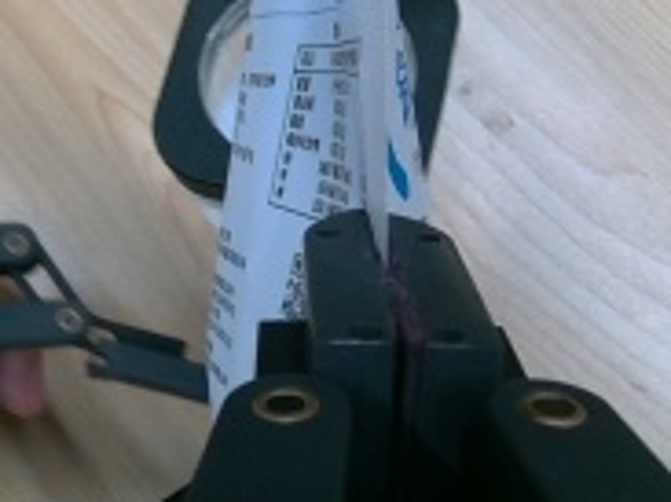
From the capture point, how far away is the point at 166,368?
0.188 meters

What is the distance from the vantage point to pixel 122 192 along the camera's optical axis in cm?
29.0

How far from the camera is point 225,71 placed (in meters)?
0.211

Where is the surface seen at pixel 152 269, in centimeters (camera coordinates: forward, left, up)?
(28.2, 6.5, -0.7)

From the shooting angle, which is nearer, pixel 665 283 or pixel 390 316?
pixel 390 316

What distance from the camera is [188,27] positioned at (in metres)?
0.214

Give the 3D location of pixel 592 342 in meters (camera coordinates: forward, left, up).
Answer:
(0.271, -0.086, -0.031)

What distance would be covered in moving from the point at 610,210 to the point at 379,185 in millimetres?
193

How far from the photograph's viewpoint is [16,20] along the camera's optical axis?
12.16 inches

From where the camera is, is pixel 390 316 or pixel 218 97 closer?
pixel 390 316

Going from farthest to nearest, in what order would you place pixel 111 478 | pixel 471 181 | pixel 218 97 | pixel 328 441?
pixel 471 181 → pixel 111 478 → pixel 218 97 → pixel 328 441

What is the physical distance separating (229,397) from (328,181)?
0.062 meters

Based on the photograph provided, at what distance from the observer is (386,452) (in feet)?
0.271

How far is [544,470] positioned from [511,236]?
0.726 feet

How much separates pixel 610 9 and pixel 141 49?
177 millimetres

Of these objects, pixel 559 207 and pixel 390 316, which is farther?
pixel 559 207

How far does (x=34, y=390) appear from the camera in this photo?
21.9 centimetres

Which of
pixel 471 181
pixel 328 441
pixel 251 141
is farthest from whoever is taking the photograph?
pixel 471 181

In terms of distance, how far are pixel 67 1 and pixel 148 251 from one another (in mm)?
109

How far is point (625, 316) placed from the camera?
0.894ft

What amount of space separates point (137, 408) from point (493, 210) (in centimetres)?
14.1

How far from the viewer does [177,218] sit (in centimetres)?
28.7

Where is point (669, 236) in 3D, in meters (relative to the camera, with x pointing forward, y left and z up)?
(0.279, -0.115, 0.005)
